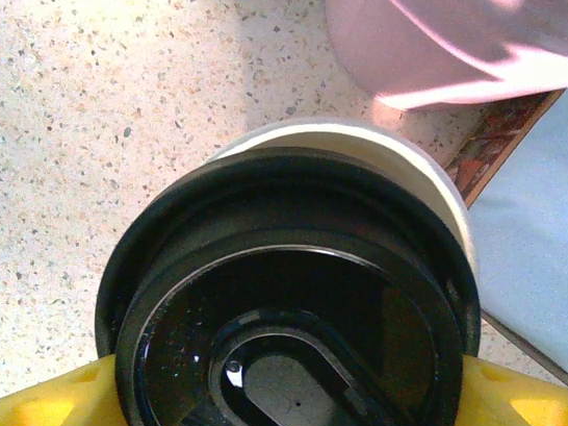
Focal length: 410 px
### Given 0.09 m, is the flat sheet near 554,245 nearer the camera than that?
No

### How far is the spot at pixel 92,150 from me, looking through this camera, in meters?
Roughly 0.215 m

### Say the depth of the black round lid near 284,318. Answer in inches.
Roughly 2.9 in

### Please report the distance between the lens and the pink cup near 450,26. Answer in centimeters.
Roughly 8.8 cm

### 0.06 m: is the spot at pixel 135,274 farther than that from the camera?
Yes

